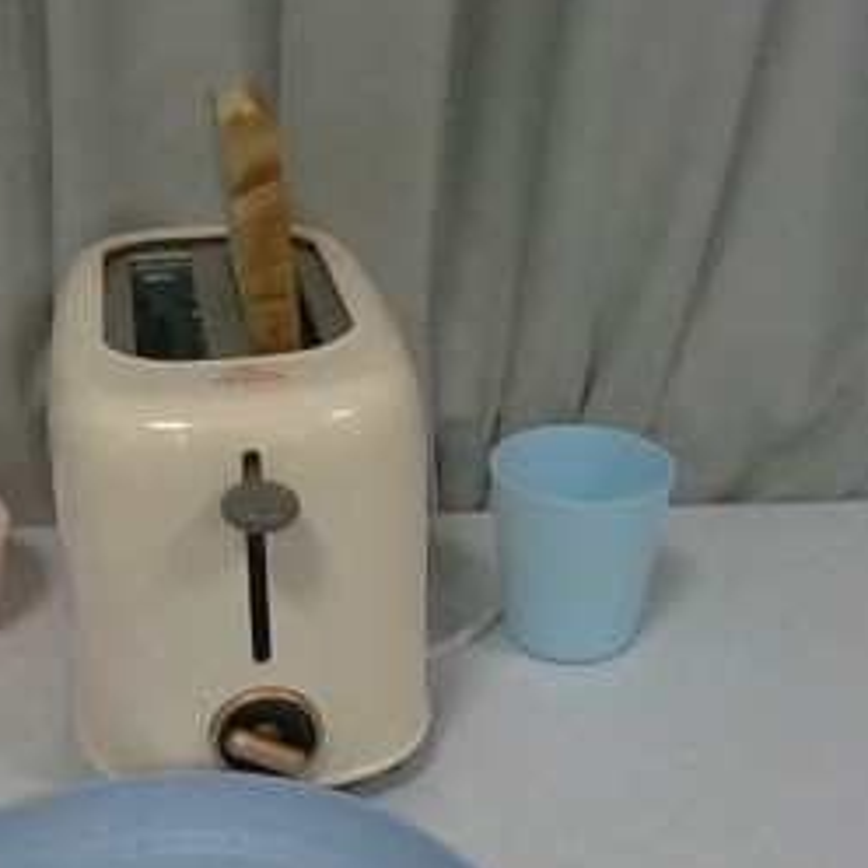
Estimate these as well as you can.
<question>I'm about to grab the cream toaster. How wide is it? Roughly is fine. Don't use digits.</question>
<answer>Thirteen centimetres.</answer>
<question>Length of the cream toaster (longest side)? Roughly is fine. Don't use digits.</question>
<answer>Eighteen centimetres.</answer>
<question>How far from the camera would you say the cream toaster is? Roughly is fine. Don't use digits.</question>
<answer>Forty-four centimetres.</answer>
